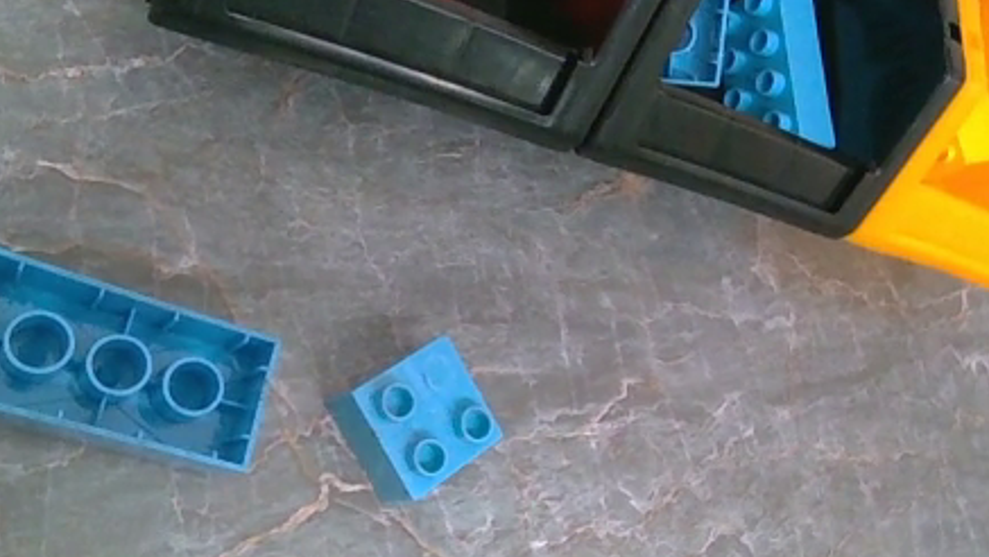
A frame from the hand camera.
**To keep a tool well away from the long blue brick at column 100, row 358, on which side of the small blue brick at column 415, row 417 should it wait, left or right in the image?**
right

**In a horizontally flipped, selfie-style version of this photo, is the long blue brick at column 100, row 358 on the right or left?**
right

